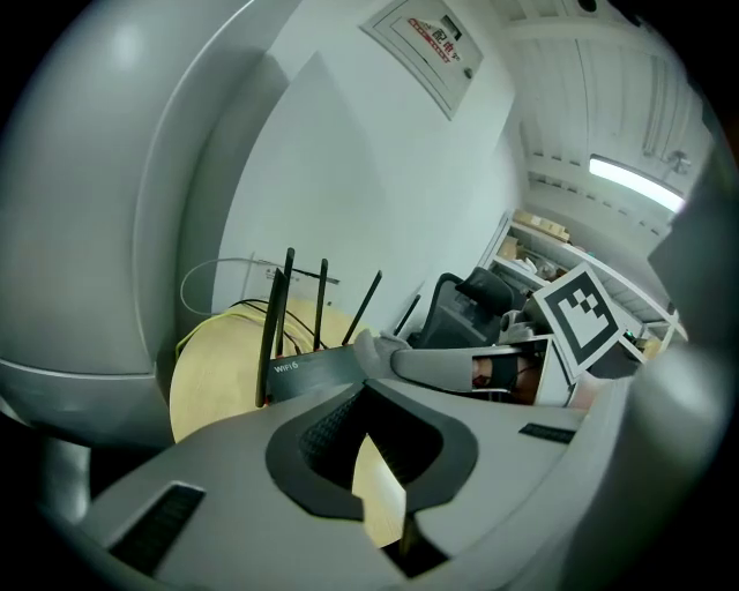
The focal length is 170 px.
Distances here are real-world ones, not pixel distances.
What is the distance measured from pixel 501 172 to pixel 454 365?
206.5 centimetres

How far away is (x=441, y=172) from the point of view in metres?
0.64

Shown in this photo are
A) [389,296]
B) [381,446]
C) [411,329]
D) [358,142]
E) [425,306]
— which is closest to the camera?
[381,446]

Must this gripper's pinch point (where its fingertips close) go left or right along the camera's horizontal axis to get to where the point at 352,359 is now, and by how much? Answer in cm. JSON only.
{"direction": "left", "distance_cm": 3.9}

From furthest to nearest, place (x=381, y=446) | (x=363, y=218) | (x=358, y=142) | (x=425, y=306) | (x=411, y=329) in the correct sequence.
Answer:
(x=411, y=329)
(x=425, y=306)
(x=363, y=218)
(x=358, y=142)
(x=381, y=446)

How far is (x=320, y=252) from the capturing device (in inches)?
22.20

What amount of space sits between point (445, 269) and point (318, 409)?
111.0 cm

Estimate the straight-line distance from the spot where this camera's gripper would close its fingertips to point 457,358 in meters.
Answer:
0.06

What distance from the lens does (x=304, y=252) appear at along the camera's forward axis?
535mm

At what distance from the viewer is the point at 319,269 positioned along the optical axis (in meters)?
0.59

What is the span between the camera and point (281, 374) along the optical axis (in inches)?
9.52

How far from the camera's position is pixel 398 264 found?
0.79 meters

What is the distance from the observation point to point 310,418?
62 mm

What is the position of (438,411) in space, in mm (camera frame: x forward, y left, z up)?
(62, -30, -51)

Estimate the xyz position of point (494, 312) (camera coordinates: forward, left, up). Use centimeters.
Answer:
(87.5, -73.8, -12.4)

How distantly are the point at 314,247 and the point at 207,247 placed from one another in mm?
322

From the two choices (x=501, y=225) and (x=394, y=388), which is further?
(x=501, y=225)

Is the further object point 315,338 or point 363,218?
point 363,218

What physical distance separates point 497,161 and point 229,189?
76.49 inches

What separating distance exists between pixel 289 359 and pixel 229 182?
17.81 inches

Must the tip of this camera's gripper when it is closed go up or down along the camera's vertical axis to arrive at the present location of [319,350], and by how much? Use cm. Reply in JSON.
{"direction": "down", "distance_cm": 6.9}

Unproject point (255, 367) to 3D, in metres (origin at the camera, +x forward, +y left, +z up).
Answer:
(0.269, 0.201, -0.139)

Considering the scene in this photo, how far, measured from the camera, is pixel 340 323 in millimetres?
553

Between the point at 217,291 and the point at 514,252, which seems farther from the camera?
the point at 514,252

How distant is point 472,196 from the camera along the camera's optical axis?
0.83 metres

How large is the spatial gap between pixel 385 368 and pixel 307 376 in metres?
0.17

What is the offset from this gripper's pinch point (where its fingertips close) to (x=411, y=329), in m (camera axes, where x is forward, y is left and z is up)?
(1.424, -0.395, -0.298)
